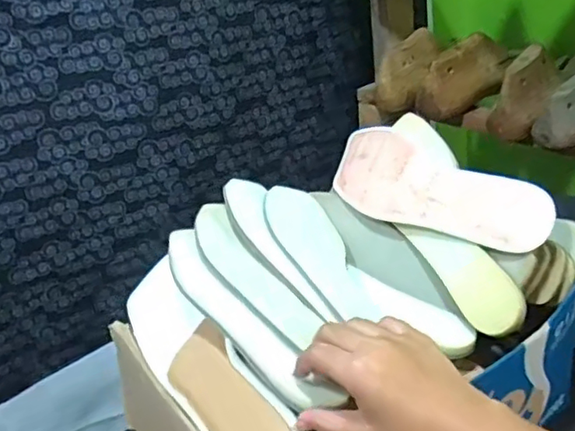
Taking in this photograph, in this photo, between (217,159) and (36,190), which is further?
(217,159)

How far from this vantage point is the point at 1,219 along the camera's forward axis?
26.72 inches

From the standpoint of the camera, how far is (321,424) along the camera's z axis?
0.382 m

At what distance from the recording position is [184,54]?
0.745m

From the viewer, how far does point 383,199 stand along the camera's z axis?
578 mm

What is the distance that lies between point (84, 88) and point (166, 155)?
132 millimetres

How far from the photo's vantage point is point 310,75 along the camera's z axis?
2.931 feet

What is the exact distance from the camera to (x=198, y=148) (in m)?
0.799

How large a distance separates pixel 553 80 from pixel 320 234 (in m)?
0.347

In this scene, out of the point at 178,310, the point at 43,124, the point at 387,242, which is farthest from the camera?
the point at 43,124

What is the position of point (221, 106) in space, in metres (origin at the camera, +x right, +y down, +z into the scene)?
(-0.090, -0.149, 0.805)

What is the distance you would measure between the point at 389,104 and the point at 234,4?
0.243m

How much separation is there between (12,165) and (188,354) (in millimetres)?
327

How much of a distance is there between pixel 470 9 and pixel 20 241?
878 millimetres

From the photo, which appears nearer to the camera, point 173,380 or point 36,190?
point 173,380

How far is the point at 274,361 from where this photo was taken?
17.13 inches

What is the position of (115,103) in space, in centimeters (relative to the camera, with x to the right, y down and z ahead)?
(-20.5, -13.4, 71.2)

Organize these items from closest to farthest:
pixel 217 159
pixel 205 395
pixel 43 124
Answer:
pixel 205 395 → pixel 43 124 → pixel 217 159

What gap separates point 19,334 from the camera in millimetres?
737

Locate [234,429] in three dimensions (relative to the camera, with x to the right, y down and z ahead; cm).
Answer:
(-3.8, 15.6, 43.1)

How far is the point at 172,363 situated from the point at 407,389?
23.8 centimetres

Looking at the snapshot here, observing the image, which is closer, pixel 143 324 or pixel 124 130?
pixel 143 324

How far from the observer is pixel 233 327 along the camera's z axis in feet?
1.528
